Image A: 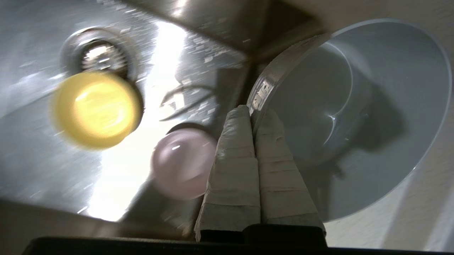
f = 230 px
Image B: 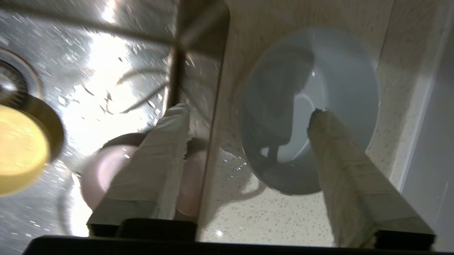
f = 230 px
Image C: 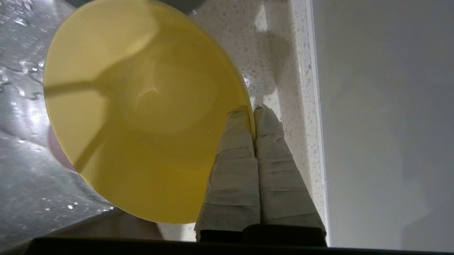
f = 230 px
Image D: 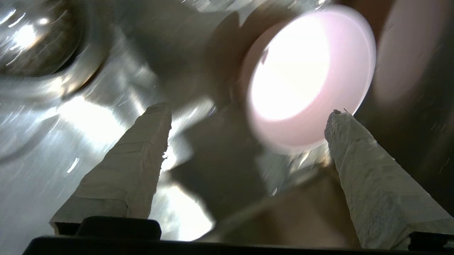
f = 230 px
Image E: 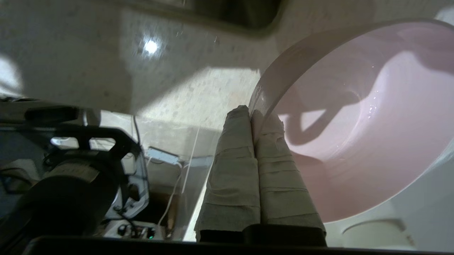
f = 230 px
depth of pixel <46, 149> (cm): 32.2
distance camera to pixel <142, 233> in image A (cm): 45.8
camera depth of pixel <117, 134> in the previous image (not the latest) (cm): 20.6
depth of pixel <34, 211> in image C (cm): 40.1
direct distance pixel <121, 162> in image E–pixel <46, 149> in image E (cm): 10.4
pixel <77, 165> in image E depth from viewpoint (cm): 30.2
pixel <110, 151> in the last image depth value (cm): 32.9
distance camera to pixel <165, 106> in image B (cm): 39.2
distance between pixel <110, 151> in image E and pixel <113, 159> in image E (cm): 1.3
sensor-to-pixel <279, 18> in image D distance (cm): 21.1
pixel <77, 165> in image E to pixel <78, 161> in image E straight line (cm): 0.6
